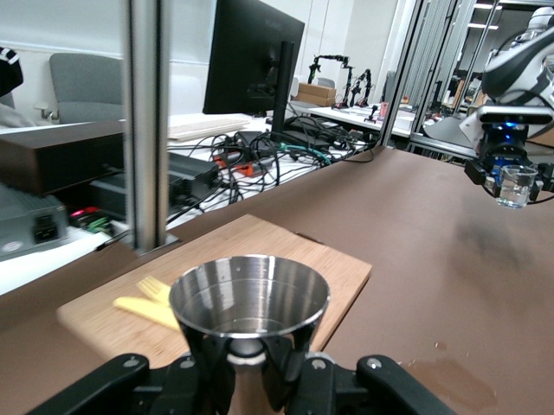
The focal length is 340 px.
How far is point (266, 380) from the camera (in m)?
0.087
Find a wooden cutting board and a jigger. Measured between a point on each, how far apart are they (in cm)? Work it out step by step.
Wooden cutting board: at (114, 332), depth ≈ 32.5 cm
Jigger: at (248, 311), depth ≈ 11.8 cm
Gap across the image ≈ 17.2 cm
Depth gap = 32.5 - 11.8 = 20.7 cm
Total distance = √(gap across the image² + depth gap²) = √(17.2² + 20.7²) = 26.9 cm
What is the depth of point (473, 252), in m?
0.651
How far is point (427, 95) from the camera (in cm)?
193.7
